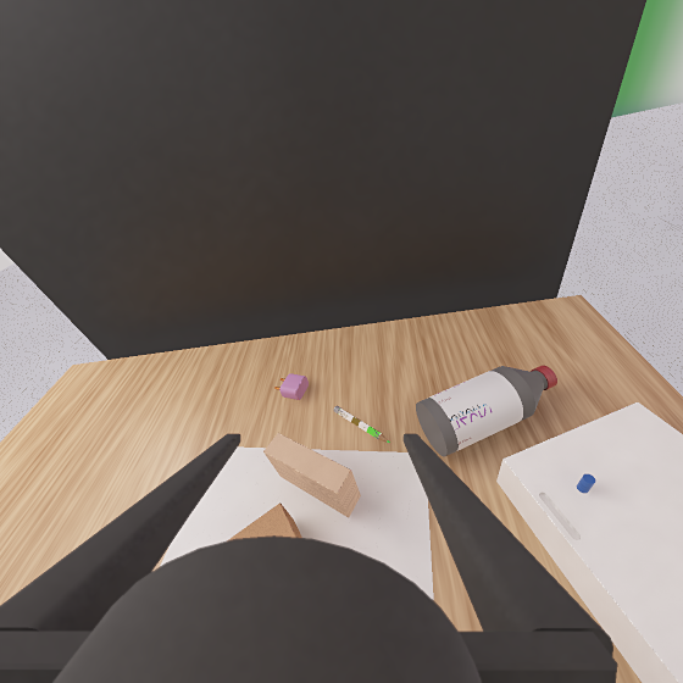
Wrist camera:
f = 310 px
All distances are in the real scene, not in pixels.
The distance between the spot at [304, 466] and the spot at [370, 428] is 11.9 centimeters.
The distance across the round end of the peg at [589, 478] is 0.9 centimeters.
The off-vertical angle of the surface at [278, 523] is 90 deg.
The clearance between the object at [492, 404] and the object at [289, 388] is 18.6 centimeters.
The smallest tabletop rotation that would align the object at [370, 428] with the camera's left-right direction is 42 deg.
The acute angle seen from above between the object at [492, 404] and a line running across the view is 20 deg.
